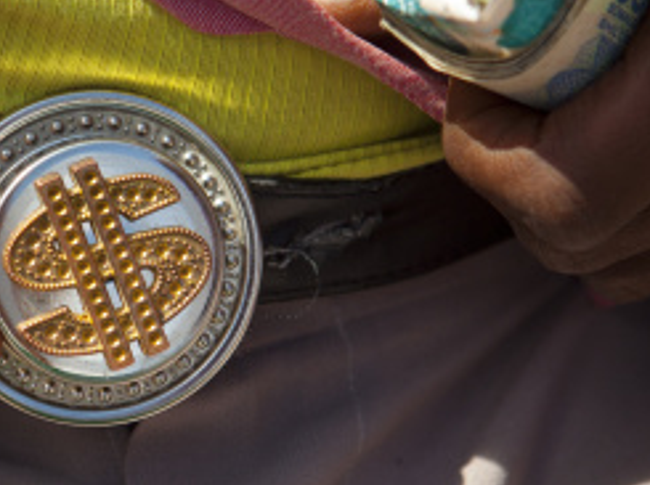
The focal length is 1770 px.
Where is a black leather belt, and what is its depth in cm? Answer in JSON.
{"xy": [290, 213], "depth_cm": 45.3}
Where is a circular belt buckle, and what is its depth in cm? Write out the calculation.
Location: (102, 255)
Endpoints: (30, 107), (173, 404)
Apparent size = sqrt((173 - 30)^2 + (404 - 107)^2) = 330 px
True size ≈ 8.3 cm
Distance from the camera = focal length * true size / apparent size = 1770 * 8.3 / 330 = 44.5 cm
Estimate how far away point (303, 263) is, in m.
0.458
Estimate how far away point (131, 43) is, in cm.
43.8
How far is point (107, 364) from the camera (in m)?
0.446
